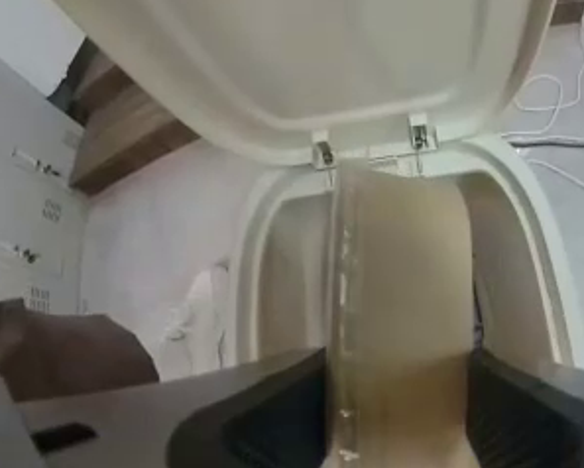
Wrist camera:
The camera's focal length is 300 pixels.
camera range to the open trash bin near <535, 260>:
134 millimetres
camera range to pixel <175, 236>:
859 millimetres
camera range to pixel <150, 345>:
792 millimetres
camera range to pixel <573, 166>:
420 millimetres
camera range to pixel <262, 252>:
225 millimetres
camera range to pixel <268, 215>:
228 millimetres
